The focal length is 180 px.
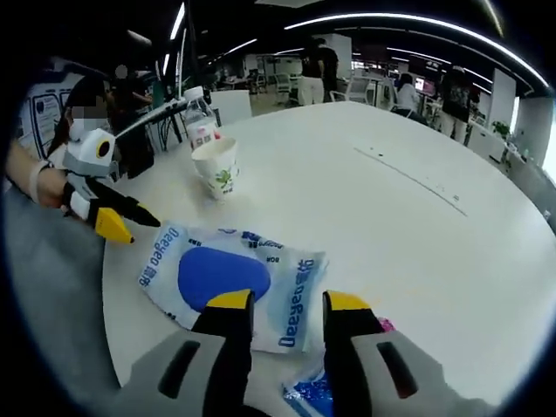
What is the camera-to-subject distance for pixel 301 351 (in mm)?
102

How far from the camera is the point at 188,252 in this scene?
20.2 cm

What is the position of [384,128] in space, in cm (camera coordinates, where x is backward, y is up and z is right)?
(-50.6, 27.3, 35.6)

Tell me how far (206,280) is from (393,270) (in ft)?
0.663

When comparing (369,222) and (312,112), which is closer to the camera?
(369,222)

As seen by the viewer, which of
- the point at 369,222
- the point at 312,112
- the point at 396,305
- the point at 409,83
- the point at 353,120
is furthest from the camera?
the point at 409,83

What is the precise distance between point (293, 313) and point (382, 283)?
9.9 cm

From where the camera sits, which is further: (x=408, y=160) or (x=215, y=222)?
(x=408, y=160)

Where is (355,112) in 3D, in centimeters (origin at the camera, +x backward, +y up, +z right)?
(-65.6, 40.7, 32.3)

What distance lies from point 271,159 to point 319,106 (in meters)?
0.565

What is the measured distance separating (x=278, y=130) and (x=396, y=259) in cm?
46.3

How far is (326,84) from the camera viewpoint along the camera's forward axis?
2.361m

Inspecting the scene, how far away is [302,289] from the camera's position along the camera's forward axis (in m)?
0.150

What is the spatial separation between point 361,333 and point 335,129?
53.3 cm

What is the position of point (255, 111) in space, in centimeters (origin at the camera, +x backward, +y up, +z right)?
(-342.9, 201.4, -48.3)

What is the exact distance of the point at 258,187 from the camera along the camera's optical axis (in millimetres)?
301

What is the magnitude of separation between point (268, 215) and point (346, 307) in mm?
180

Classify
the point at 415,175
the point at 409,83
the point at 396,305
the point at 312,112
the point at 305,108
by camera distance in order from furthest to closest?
the point at 409,83
the point at 305,108
the point at 312,112
the point at 415,175
the point at 396,305

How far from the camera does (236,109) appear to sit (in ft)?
5.832

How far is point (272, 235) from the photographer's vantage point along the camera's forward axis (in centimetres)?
22.5

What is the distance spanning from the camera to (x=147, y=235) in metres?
0.241

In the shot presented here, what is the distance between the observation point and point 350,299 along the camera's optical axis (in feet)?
0.293

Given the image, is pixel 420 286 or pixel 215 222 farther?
pixel 215 222
